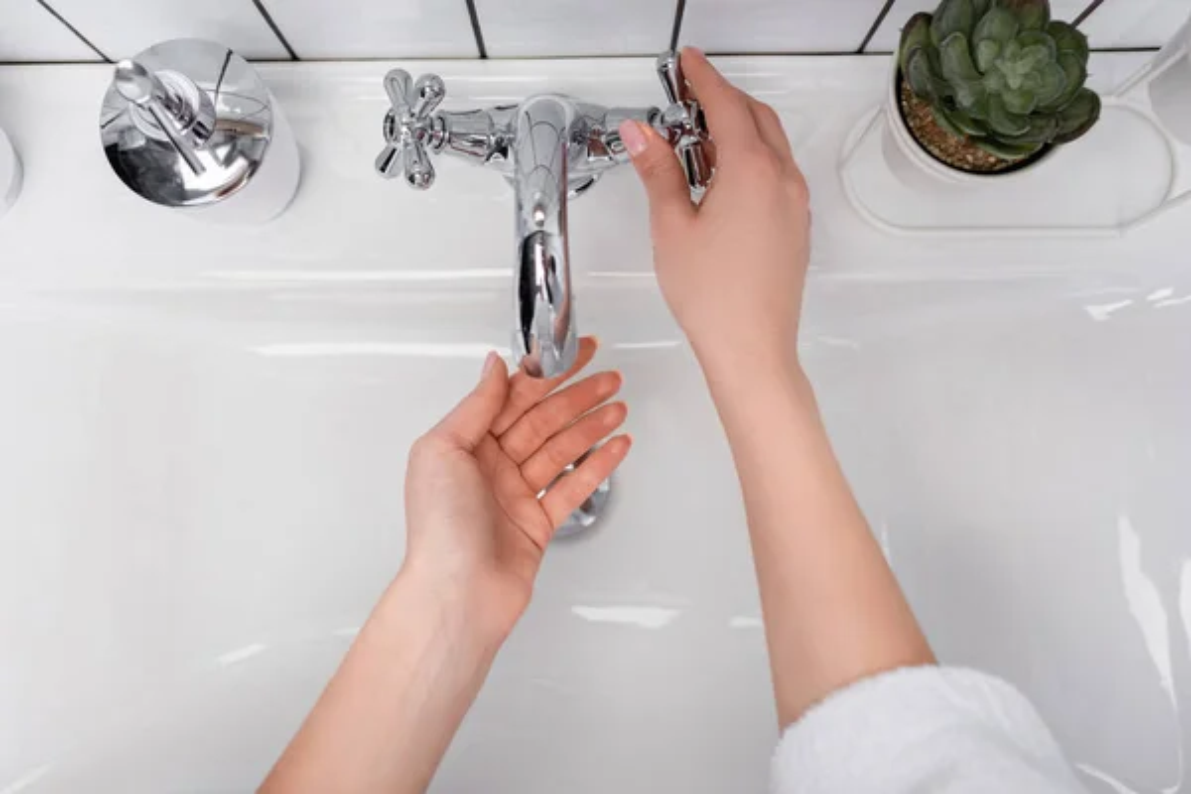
The 3D distance between the plant pot at (924, 159) and the soap dispenser at (199, 133) comes to 369 mm.
Width-wise, the plant pot at (924, 159) comes in at 76 mm.
The real-world width of the soap dispenser at (199, 133) is close to 85 mm.
The distance from the camera to the soap dispenser at (199, 133) is 542 mm.
